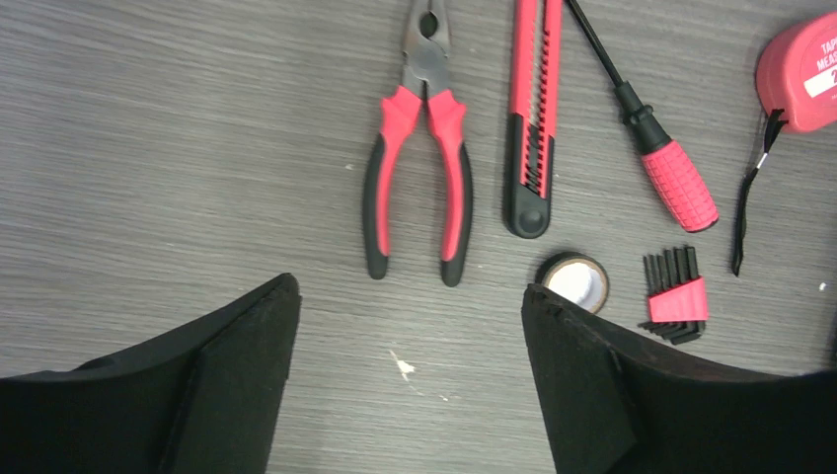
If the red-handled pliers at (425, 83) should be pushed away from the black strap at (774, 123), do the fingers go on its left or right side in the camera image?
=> right
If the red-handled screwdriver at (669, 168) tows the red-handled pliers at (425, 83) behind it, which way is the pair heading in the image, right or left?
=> right
